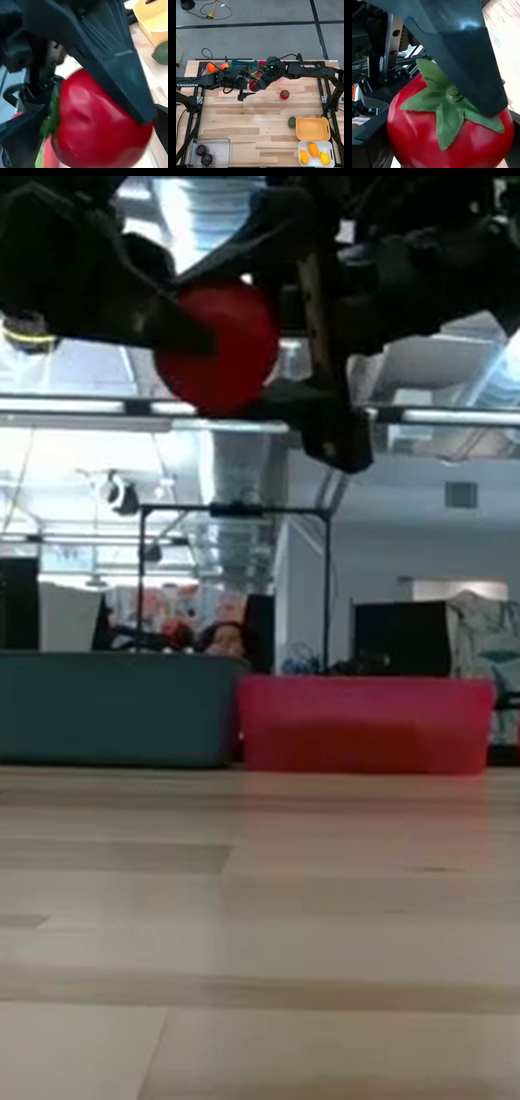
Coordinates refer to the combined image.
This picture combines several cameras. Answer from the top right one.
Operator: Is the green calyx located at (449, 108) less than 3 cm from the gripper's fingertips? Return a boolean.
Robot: False
